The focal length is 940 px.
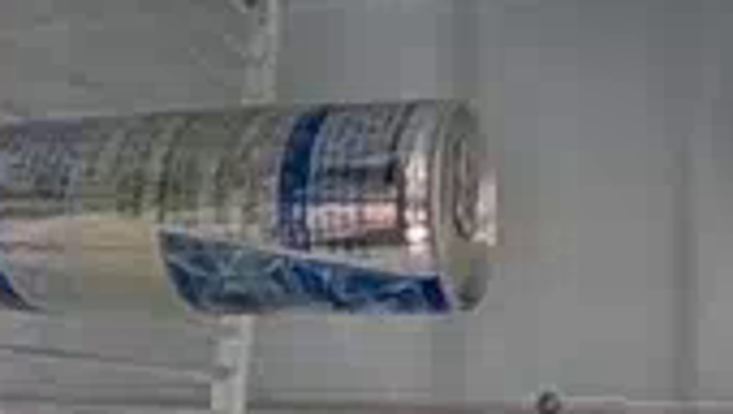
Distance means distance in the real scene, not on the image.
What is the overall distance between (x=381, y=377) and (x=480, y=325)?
0.047 m

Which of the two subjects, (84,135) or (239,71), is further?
(239,71)

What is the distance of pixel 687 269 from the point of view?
1.181ft

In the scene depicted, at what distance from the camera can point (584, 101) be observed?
38.9cm

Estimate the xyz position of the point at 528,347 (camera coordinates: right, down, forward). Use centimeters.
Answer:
(6.7, 5.7, 37.8)

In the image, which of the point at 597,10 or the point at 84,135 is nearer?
the point at 84,135

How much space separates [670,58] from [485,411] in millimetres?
164

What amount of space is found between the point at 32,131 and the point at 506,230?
19.7cm

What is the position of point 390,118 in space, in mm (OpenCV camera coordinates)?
(6, -21, 220)

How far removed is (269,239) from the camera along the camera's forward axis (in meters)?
0.222

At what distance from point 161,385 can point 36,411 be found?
58mm

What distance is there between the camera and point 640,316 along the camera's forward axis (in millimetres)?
363

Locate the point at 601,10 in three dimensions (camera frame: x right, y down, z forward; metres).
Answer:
(0.101, -0.085, 0.393)

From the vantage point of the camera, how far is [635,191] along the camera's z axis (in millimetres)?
374

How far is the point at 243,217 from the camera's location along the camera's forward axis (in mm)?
223

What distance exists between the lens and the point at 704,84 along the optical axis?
37.1 cm

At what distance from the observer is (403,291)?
218 mm

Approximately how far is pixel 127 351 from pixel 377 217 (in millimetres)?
233

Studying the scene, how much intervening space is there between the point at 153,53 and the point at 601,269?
22.6 cm

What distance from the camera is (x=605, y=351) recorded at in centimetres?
36.6
